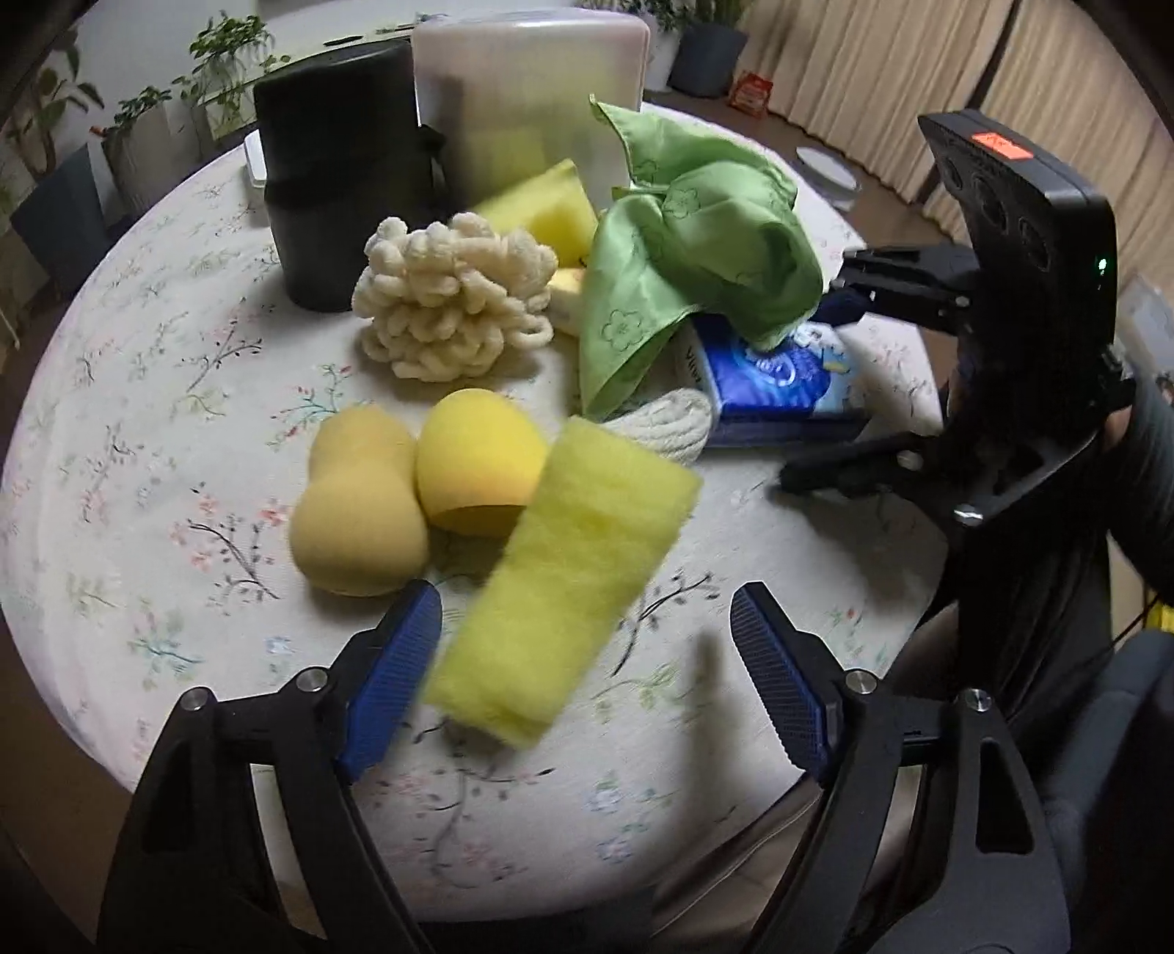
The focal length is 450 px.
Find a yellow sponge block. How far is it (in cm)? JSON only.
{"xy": [609, 508], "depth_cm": 7.3}
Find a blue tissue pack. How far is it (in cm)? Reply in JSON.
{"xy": [792, 392], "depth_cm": 15.0}
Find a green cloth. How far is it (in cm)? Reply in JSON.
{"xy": [703, 233], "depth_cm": 12.8}
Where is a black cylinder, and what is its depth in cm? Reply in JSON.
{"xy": [348, 150], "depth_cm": 12.3}
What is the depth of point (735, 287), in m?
0.14
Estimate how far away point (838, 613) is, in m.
0.13
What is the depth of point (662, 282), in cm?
14.2
